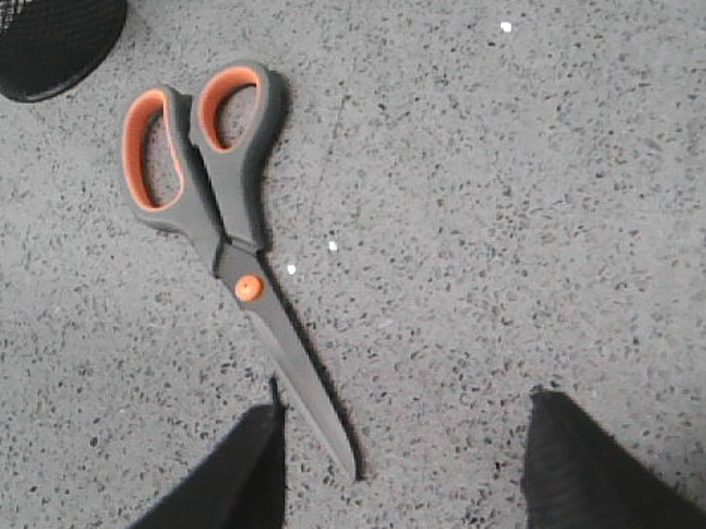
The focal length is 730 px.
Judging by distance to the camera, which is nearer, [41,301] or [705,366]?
[705,366]

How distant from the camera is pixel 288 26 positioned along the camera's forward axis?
1.106 feet

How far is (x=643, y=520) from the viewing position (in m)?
0.075

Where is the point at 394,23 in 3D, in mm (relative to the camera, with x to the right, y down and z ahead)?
(18, -103, 312)

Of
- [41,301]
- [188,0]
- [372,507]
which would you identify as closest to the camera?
[372,507]

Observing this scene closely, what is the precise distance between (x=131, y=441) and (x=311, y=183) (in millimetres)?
116

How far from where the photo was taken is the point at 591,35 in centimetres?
27.0

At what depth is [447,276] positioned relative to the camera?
25.0cm

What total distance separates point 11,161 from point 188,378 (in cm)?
16.8

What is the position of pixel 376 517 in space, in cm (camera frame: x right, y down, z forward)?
(0.7, 7.7, 22.5)

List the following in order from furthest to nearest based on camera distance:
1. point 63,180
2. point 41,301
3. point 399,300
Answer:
point 63,180, point 41,301, point 399,300

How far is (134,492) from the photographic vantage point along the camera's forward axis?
0.865 ft

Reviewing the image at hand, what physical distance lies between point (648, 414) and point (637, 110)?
0.106 meters

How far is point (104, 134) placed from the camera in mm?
353

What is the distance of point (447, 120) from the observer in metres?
0.279

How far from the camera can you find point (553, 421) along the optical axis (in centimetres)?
9.9

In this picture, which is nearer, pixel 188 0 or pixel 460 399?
pixel 460 399

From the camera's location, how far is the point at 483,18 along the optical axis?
0.963 feet

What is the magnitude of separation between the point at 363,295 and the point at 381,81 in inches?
3.76

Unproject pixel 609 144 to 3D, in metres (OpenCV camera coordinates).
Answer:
(0.088, -0.041, 0.247)

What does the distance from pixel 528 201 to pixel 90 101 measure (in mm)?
229

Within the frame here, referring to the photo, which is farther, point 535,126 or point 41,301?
point 41,301

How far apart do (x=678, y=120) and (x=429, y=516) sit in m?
0.152
